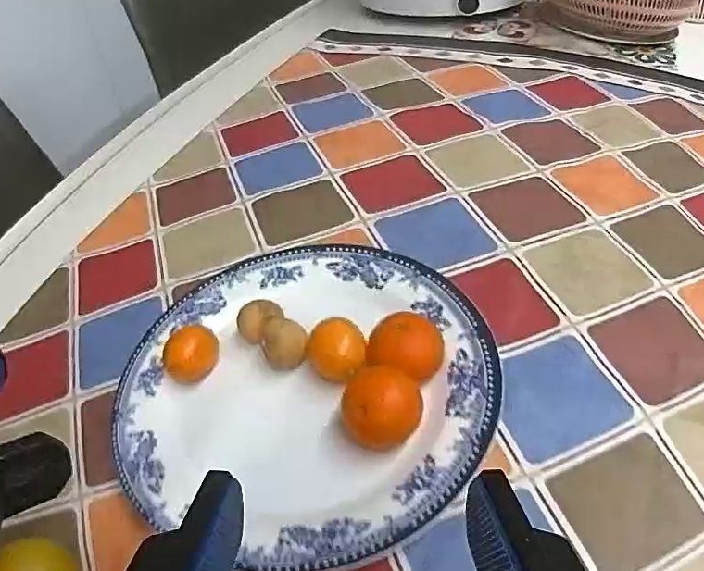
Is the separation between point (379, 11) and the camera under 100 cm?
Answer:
Yep
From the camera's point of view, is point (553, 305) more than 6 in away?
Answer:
Yep
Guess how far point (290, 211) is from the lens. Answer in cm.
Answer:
Around 44.6 cm
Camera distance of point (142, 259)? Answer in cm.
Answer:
Around 43.1 cm
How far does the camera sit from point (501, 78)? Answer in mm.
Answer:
Around 578 mm
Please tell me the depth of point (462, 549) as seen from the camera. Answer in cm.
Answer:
Around 24.0 cm
